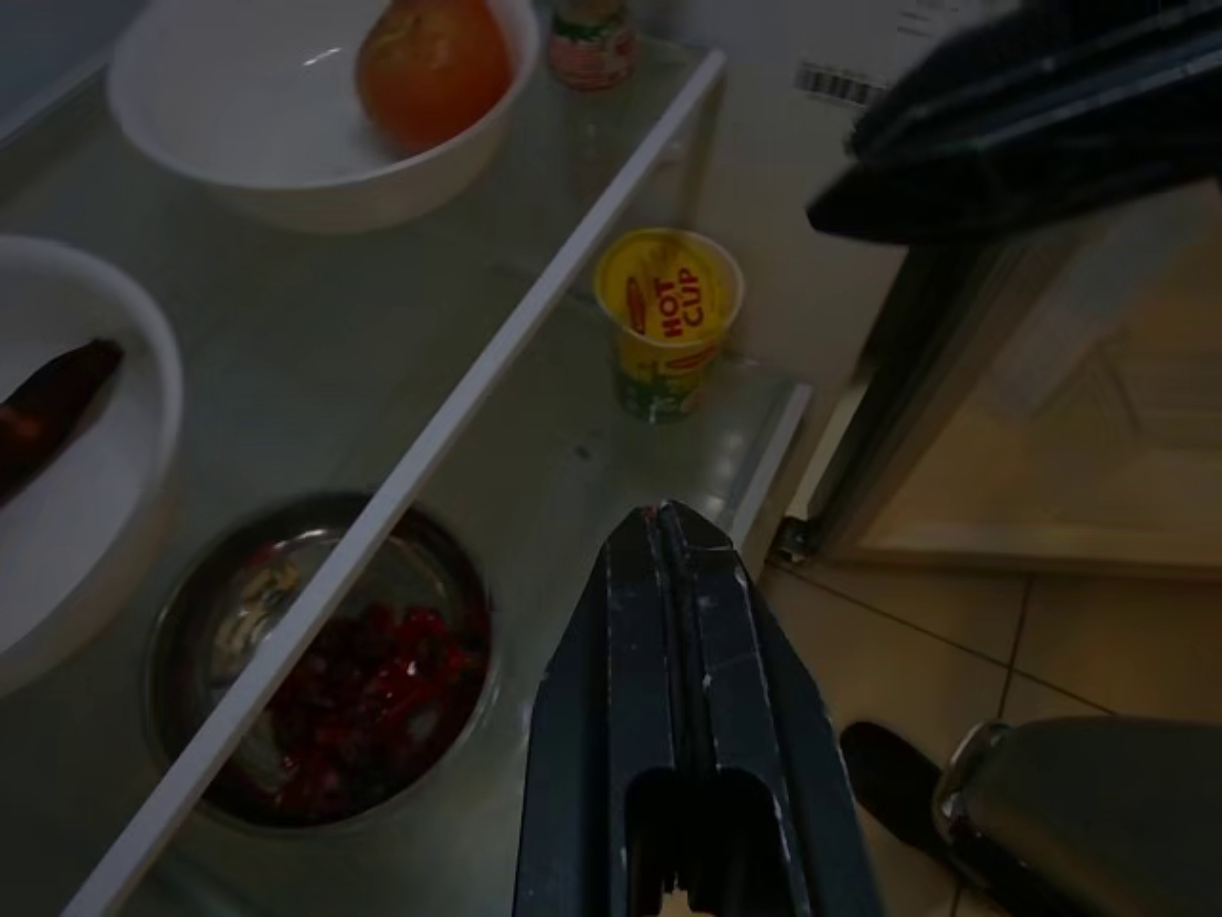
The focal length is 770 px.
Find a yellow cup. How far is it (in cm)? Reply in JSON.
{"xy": [669, 285], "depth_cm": 44.5}
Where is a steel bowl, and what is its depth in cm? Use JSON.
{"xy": [235, 593], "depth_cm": 41.1}
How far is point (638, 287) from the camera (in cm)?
43.7
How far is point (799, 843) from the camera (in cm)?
6.1
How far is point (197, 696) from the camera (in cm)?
38.3
